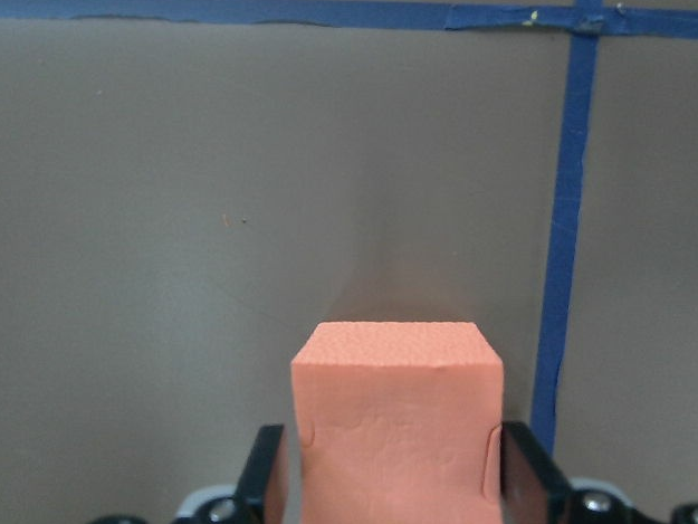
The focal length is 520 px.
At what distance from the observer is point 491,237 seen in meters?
0.195

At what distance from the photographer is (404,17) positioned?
19.2 cm

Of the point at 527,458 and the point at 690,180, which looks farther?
the point at 690,180

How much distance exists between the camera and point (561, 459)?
0.199 m

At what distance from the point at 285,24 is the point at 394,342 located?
0.125m

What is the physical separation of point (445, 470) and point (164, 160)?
15.2 cm

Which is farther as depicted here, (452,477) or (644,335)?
(644,335)

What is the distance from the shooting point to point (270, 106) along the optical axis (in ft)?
0.652

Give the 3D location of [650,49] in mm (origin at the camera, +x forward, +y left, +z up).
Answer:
(185, -109, 77)

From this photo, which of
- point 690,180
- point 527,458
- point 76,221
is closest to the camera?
point 527,458

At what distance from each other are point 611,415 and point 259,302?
0.142 metres

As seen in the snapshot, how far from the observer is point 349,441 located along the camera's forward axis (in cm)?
14.3

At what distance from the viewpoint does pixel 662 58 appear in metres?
0.185

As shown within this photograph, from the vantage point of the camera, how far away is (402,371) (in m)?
0.142

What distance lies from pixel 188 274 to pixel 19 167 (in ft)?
0.268

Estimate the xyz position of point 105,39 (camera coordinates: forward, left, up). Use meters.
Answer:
(0.203, 0.095, 0.087)

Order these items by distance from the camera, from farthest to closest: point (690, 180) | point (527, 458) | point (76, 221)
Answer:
point (76, 221) > point (690, 180) > point (527, 458)

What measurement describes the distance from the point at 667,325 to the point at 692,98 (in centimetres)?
8.3

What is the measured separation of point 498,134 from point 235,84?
0.102 meters

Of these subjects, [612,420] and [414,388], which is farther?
[612,420]

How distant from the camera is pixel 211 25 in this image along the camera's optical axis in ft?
0.651

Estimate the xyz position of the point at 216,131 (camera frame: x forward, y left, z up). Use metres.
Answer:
(0.201, 0.052, 0.051)

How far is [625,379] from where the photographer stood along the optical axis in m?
0.195
